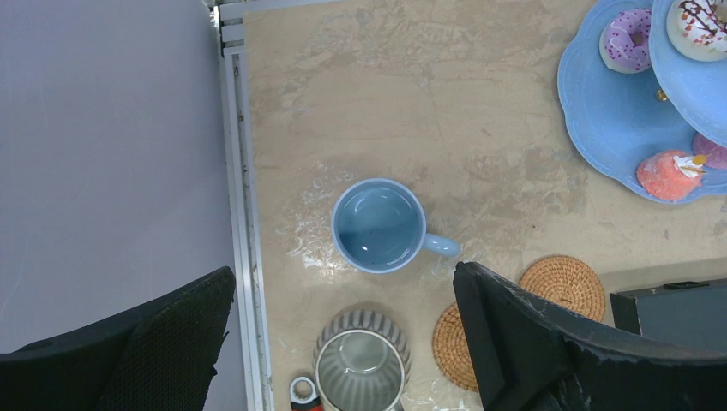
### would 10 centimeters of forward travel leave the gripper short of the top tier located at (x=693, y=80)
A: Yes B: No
A

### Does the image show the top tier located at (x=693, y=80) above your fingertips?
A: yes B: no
A

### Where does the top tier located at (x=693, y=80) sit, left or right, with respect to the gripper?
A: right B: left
A

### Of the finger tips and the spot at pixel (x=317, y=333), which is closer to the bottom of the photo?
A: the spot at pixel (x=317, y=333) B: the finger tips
A

